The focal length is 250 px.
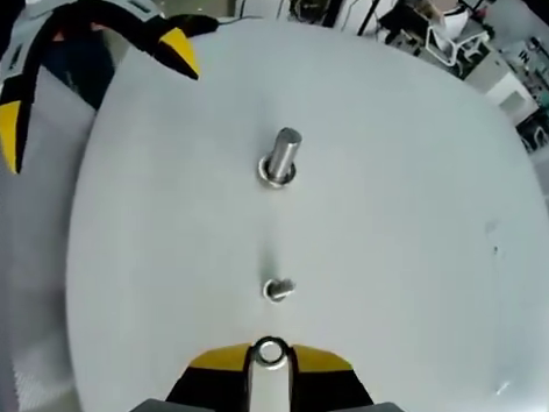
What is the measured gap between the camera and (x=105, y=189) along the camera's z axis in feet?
0.697

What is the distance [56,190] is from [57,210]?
0.023m

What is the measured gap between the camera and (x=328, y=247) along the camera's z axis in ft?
0.754

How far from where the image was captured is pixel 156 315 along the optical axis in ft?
0.581

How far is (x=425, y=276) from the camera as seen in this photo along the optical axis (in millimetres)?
239

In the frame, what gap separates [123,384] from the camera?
0.144 metres

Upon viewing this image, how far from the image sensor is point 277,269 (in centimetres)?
21.3

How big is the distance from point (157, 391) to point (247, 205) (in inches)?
7.57

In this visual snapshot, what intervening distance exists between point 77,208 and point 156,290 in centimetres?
12.9

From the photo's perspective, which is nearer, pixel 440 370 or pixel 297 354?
pixel 297 354

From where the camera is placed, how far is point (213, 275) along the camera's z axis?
201mm

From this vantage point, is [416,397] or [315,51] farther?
[315,51]

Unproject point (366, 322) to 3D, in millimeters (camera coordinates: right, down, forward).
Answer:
(92, 110, 207)

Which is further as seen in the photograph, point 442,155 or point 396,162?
point 442,155

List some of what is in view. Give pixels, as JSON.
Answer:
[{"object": "washer", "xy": [271, 354]}]

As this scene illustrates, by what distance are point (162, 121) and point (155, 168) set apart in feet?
0.214

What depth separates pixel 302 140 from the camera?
0.275m

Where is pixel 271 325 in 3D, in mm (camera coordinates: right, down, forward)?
(-2, 101, 193)
